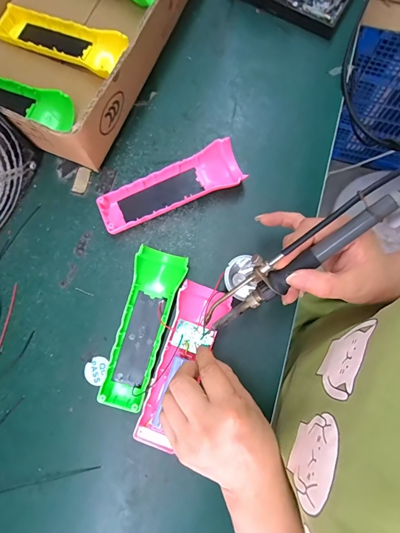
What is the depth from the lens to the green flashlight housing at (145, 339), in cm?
32.6
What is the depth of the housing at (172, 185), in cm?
35.1
